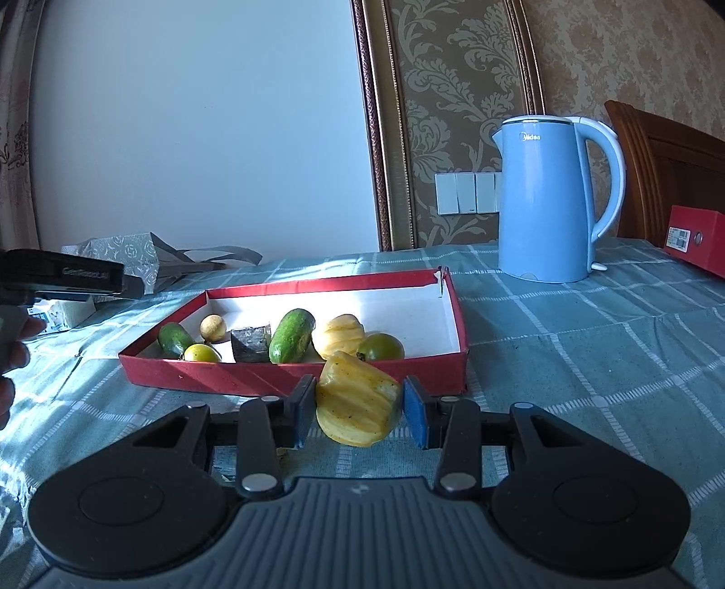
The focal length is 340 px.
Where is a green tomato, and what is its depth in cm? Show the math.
Pixel: (380, 347)
Endpoints: (358, 347), (402, 345)
Span in the image = √((402 - 358)² + (347 - 345)²) = 44 px
Actual span ≈ 3.3 cm
Depth = focal length · actual span / span in the image = 340 · 3.3 / 44 = 25.5 cm
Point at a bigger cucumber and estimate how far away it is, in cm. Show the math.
Pixel: (292, 335)
Endpoints: (276, 329), (308, 346)
Span in the image = √((308 - 276)² + (346 - 329)²) = 36 px
Actual span ≈ 3.2 cm
Depth = focal length · actual span / span in the image = 340 · 3.2 / 36 = 30.2 cm
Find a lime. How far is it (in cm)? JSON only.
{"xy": [201, 352], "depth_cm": 26.2}
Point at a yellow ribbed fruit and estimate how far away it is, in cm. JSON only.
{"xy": [339, 334], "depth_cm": 29.1}
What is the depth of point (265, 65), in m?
0.65
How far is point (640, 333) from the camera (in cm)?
25.1
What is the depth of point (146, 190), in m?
0.78
